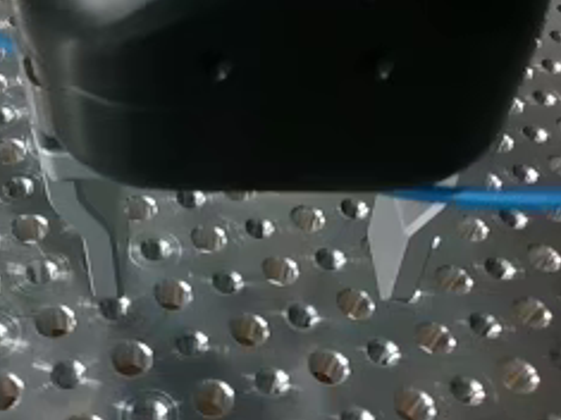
The point at x=32, y=149 appears at a camera distance of 193 millimeters.
The distance from the camera to the point at x=330, y=397 is 161 millimeters.
The distance between the lens and the point at x=263, y=402 is 157 millimeters.
From where the picture was taken, the point at x=27, y=256 is about 170 millimeters away.
